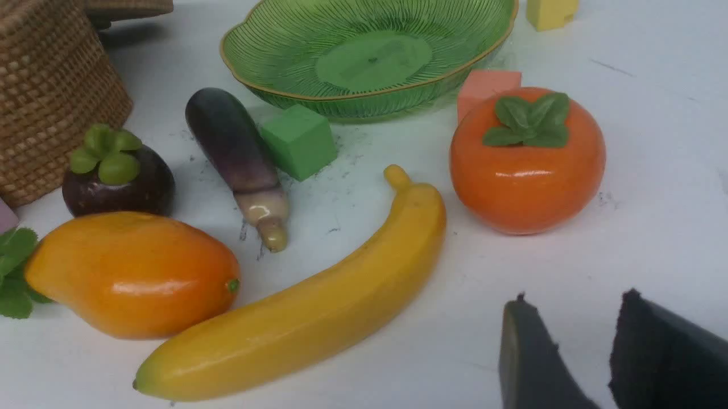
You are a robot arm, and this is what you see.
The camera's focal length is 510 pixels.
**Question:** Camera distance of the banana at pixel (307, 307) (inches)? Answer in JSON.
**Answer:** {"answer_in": 9.1}

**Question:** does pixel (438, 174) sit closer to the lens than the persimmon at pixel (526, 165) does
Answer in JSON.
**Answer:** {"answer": false}

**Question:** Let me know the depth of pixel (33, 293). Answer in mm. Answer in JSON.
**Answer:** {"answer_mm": 291}

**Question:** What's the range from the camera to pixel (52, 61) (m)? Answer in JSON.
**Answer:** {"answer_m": 0.368}

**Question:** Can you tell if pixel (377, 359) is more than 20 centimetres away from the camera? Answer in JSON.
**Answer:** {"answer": true}

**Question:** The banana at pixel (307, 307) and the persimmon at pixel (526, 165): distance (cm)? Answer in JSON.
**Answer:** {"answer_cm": 12.6}

